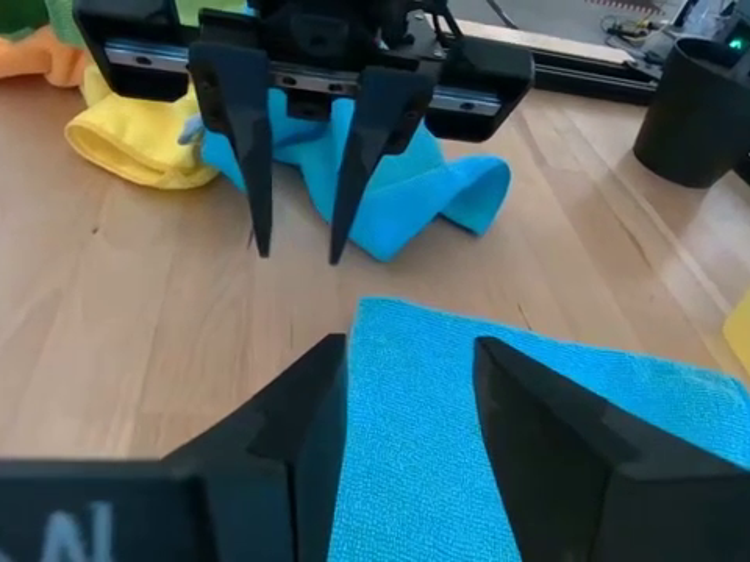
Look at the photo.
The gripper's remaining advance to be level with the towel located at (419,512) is 6.1 centimeters.
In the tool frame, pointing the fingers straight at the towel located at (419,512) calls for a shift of 1.5 centimeters to the right and 10.2 centimeters down.
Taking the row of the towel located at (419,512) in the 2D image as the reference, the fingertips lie above it.
